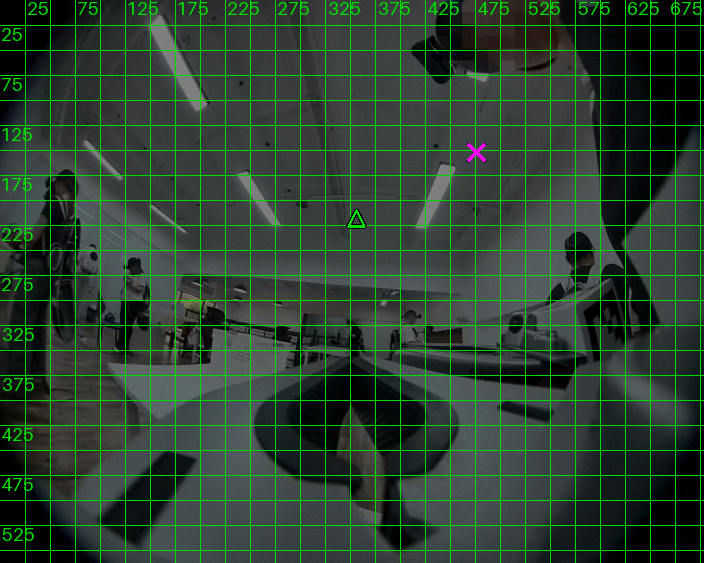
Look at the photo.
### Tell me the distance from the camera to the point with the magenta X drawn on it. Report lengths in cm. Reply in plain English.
I'd say 171 cm.

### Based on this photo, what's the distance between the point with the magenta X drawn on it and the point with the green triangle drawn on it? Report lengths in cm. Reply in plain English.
About 257 cm.

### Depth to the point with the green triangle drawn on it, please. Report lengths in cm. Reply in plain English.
359 cm from the camera.

